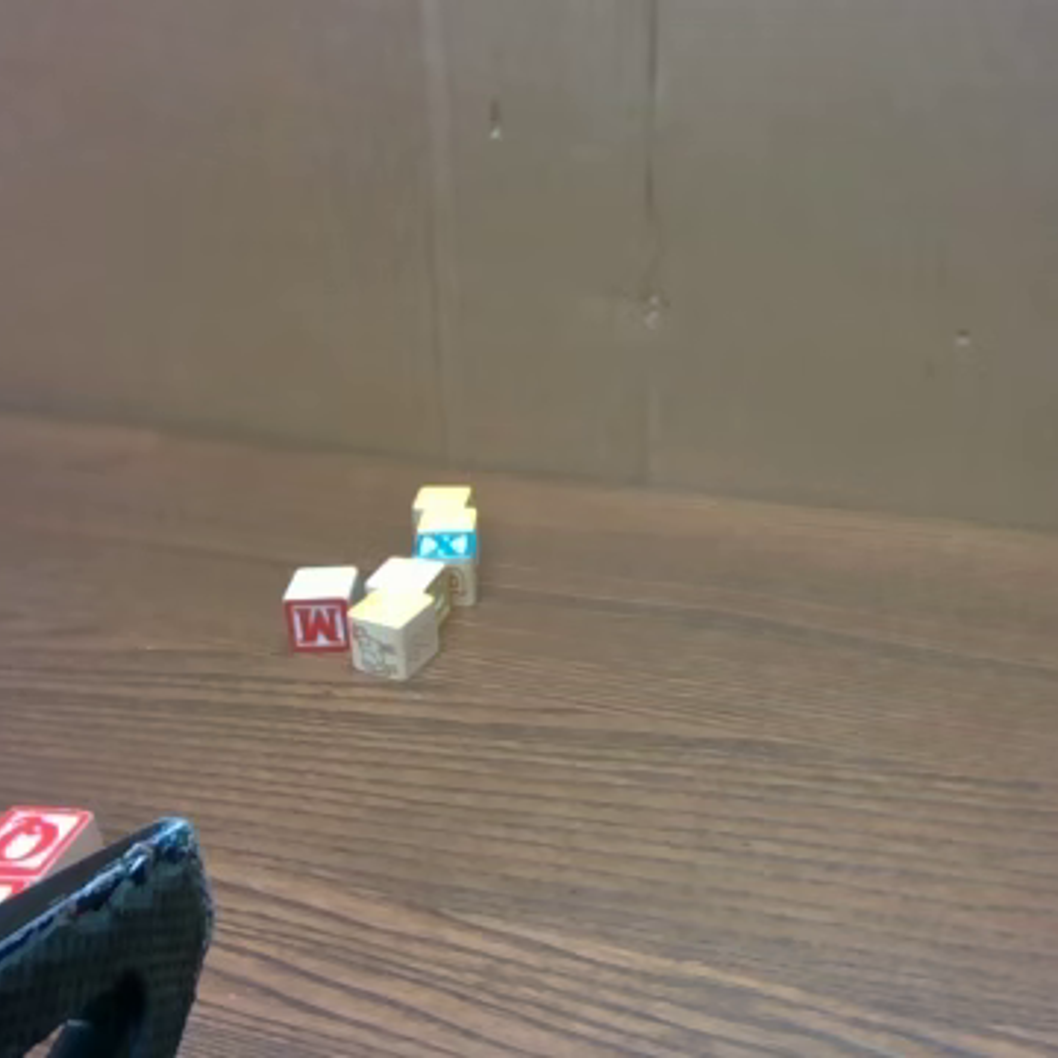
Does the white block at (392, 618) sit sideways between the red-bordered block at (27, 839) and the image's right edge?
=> yes
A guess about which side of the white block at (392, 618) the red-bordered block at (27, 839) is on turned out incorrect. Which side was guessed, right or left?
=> right
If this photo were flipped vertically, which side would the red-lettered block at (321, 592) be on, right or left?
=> left
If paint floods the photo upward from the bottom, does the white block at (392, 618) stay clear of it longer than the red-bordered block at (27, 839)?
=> yes
